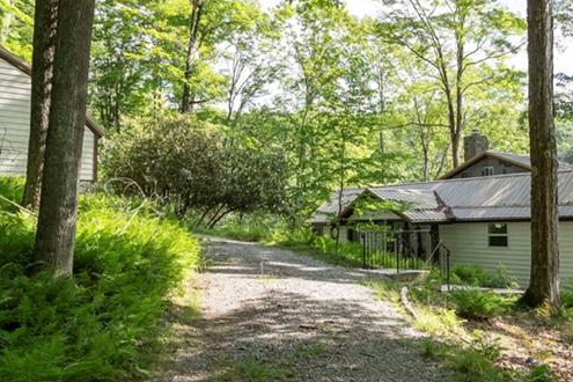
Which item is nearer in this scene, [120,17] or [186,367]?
[186,367]

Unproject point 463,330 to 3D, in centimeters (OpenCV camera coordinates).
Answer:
(250, 196, 617)

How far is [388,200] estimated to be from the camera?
48.6 ft

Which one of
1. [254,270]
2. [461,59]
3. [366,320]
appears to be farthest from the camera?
[461,59]

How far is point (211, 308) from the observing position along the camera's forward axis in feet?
23.8

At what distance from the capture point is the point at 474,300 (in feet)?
22.7

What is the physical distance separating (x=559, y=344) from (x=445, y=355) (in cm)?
222

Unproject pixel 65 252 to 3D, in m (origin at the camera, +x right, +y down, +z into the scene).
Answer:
(-2.15, 0.64, 5.58)

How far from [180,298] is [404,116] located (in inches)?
859

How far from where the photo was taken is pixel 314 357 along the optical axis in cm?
509

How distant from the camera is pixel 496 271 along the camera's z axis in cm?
1548

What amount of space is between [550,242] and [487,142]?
1876 cm

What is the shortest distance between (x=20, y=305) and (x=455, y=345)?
4.32m

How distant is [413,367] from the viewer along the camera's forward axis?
15.5 ft

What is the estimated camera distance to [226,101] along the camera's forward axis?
93.0 ft

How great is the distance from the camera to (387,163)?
1497cm

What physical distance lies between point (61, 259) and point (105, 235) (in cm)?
146

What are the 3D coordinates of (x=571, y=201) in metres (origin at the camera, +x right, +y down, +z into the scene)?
(10.04, 0.41, 14.64)

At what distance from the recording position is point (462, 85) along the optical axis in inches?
864

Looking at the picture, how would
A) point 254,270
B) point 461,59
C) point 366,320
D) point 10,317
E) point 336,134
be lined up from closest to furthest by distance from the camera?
point 10,317, point 366,320, point 254,270, point 336,134, point 461,59

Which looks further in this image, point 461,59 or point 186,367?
point 461,59

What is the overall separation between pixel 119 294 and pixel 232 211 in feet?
41.7

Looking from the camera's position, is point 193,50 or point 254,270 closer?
point 254,270
